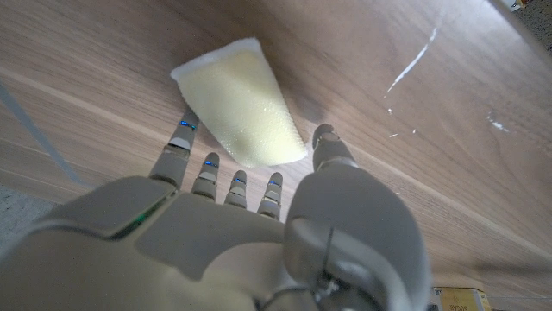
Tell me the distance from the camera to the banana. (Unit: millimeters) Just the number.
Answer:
Banana not visible.
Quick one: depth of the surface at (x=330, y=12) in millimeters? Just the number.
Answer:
102
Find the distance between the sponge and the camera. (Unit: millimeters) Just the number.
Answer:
141
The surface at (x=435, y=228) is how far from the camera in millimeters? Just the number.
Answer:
271
